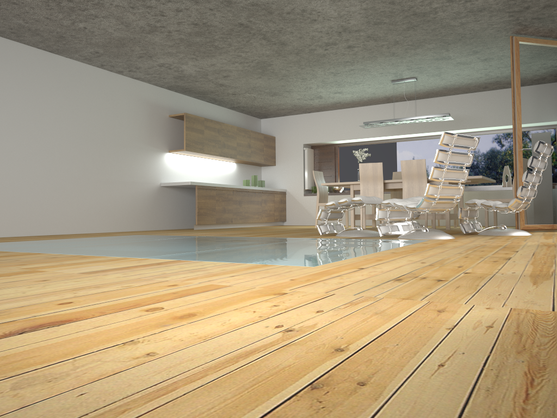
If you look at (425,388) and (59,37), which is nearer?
(425,388)

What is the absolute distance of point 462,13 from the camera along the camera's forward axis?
5351 millimetres

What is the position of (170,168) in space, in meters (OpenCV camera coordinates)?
(-1.89, -0.46, 8.46)

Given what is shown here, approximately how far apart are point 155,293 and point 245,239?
3327 mm

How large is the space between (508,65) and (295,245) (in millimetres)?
5353

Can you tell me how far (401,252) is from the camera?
301cm

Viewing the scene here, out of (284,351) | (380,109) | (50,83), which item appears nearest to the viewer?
(284,351)

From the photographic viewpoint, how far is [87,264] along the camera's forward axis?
8.12 feet

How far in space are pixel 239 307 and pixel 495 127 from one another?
864cm

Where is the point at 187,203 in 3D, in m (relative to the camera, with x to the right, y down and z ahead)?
(-1.66, 0.17, 8.84)

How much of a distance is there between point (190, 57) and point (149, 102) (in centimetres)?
165

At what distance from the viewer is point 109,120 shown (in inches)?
288

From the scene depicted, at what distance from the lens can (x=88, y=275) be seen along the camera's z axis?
6.62 feet

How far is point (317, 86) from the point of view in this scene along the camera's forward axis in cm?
836

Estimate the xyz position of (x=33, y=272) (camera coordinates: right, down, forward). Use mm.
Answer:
(-1074, 344, 2114)

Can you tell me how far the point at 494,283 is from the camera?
1664 mm

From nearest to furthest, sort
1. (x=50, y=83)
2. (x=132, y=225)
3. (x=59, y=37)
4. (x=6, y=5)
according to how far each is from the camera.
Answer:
(x=6, y=5)
(x=59, y=37)
(x=50, y=83)
(x=132, y=225)

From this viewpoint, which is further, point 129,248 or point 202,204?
point 202,204

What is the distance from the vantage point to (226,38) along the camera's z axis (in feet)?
19.8

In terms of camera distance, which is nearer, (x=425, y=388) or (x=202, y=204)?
(x=425, y=388)

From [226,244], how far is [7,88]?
388cm

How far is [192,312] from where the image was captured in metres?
1.22

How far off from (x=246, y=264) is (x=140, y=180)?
5868 mm
